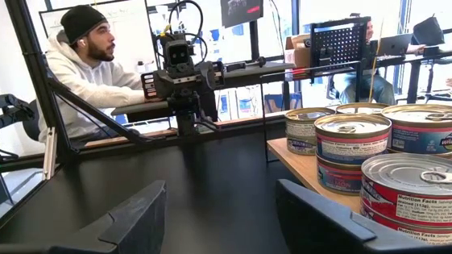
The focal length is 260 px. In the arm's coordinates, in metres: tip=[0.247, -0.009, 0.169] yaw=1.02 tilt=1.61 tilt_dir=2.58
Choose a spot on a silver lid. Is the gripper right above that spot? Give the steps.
Silver lid: at (414, 173)
Spot straight below the gripper: below the image
Offset right in the image ≈ 0.180 m
Offset up in the image ≈ 0.121 m
Image right, in the arm's axes = (cos(yaw), sin(yaw)) = (cos(1.02), sin(1.02)) = (0.523, 0.852)
Image up, in the arm's axes = (-sin(yaw), cos(yaw)) = (-0.852, 0.523)
Move = offset right * image right + offset up * image up = 0.180 * (0.523, 0.852) + 0.121 * (-0.852, 0.523) = (-0.009, 0.217) m
New position = tip + move = (0.247, -0.009) + (-0.009, 0.217) = (0.238, 0.208) m
Distance to move = sqrt((-0.009)^2 + 0.217^2) = 0.217 m
Lined up (within 0.02 m)? 0.217 >= 0.02, so no
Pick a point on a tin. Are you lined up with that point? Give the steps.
Tin: at (353, 134)
Spot straight below the gripper: below the image
Offset right in the image ≈ 0.163 m
Offset up in the image ≈ 0.194 m
Image right, in the arm's axes = (cos(yaw), sin(yaw)) = (cos(1.02), sin(1.02)) = (0.523, 0.852)
Image up, in the arm's axes = (-sin(yaw), cos(yaw)) = (-0.852, 0.523)
Move = offset right * image right + offset up * image up = 0.163 * (0.523, 0.852) + 0.194 * (-0.852, 0.523) = (-0.080, 0.240) m
New position = tip + move = (0.247, -0.009) + (-0.080, 0.240) = (0.167, 0.231) m
Distance to move = sqrt((-0.080)^2 + 0.240^2) = 0.253 m
Lined up (within 0.02 m)? 0.253 >= 0.02, so no
